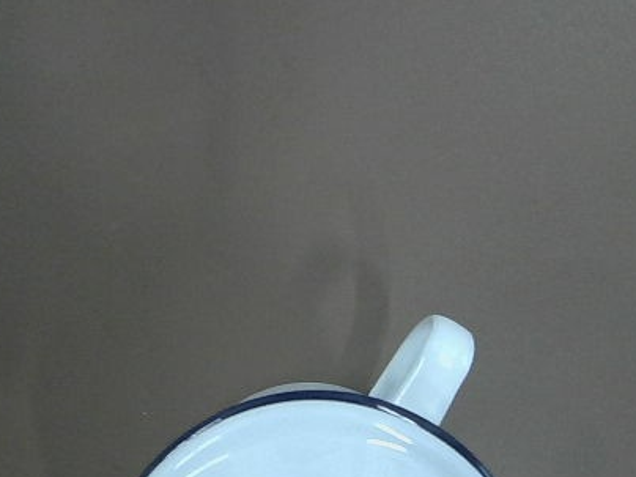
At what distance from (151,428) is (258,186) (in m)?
0.101

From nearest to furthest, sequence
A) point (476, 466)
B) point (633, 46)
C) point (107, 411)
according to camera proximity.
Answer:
1. point (476, 466)
2. point (107, 411)
3. point (633, 46)

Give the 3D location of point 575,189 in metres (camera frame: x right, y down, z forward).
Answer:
(0.097, -0.018, 0.285)

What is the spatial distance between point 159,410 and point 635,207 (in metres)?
0.195

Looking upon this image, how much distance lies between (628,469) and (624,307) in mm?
60

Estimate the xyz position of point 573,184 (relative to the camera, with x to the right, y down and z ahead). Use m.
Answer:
(0.097, -0.020, 0.285)

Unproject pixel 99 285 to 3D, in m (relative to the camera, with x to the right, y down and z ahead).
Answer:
(-0.083, 0.018, 0.275)

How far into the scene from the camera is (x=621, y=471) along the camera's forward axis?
0.274 meters

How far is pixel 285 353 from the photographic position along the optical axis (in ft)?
0.901

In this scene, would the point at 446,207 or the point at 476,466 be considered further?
the point at 446,207

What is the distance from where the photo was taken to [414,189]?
0.283 meters

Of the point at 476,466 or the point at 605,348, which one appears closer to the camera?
the point at 476,466

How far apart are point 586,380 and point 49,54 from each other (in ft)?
0.787

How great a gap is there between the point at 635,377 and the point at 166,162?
0.195 meters

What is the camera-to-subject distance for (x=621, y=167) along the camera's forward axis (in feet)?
0.938

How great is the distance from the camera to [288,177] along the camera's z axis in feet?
0.925

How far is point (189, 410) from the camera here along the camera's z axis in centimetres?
27.2

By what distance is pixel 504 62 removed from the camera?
11.38 inches

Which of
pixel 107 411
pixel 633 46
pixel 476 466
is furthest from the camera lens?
pixel 633 46

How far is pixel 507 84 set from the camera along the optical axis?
0.945 ft

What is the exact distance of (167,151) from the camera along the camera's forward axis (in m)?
0.282

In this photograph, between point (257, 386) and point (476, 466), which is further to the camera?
point (257, 386)

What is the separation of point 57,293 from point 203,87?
0.097m
